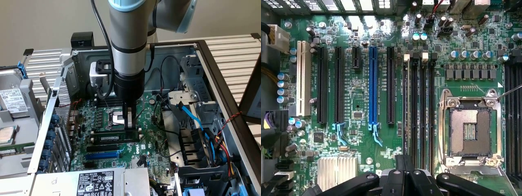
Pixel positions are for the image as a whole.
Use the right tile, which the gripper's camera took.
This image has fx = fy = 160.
I'd like to know the distance between point <408, 164> and the CPU socket located at <471, 128>. In meters, please. -> 0.115
Straight-line distance, point <299, 65> to point <313, 42> (meters)? -> 0.034
Need the closer of the CPU socket located at <471, 128> and point <408, 164> to the camera. -> point <408, 164>
